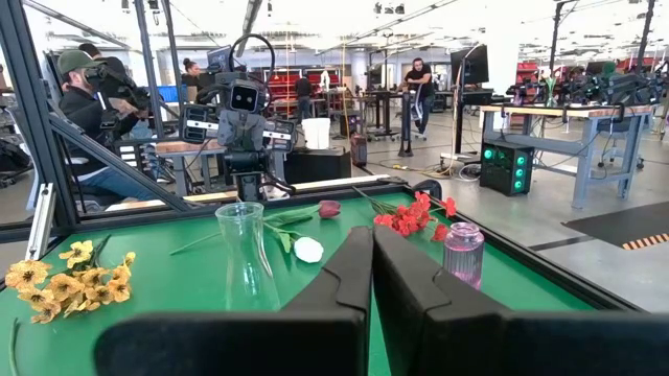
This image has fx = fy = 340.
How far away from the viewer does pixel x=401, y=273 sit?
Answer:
Approximately 7.2 cm
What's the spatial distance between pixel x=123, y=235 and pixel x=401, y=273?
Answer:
Approximately 72.5 cm
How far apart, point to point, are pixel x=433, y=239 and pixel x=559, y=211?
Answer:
Approximately 289.7 cm
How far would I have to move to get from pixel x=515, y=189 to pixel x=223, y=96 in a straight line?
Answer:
Approximately 336.8 cm
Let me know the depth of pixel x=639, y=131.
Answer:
Approximately 294.6 cm
